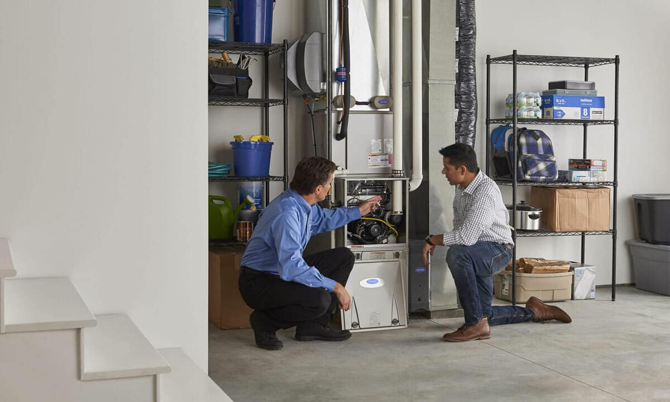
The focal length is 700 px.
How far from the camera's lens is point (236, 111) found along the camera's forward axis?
5789mm

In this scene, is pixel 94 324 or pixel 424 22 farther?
pixel 424 22

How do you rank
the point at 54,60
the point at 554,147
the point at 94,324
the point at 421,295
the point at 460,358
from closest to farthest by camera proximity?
1. the point at 94,324
2. the point at 54,60
3. the point at 460,358
4. the point at 421,295
5. the point at 554,147

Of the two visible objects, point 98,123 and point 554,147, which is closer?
point 98,123

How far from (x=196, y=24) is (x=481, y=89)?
3.90 metres

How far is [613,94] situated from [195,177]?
5188 millimetres

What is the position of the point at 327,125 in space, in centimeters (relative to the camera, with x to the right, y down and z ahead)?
(-6, -56, 523)

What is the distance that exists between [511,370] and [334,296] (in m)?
1.18

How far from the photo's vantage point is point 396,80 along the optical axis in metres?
5.24

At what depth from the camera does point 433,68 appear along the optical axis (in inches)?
216

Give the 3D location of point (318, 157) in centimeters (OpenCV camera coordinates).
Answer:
(-10, -27, 446)

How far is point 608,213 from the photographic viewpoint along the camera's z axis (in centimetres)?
633

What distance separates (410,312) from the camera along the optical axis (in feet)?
18.4

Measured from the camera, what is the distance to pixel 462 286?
16.1 ft

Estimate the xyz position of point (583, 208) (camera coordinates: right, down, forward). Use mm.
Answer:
(2199, 67, 6230)

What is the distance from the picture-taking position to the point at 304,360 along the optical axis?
4324mm

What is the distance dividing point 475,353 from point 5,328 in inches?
119

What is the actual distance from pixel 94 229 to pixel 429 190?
3097 mm

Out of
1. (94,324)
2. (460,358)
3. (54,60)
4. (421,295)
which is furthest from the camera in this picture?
(421,295)

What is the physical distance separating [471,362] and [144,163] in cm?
238

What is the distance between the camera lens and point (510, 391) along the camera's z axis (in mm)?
3758

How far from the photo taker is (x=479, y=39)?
6488 mm

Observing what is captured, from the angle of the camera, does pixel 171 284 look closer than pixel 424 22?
Yes
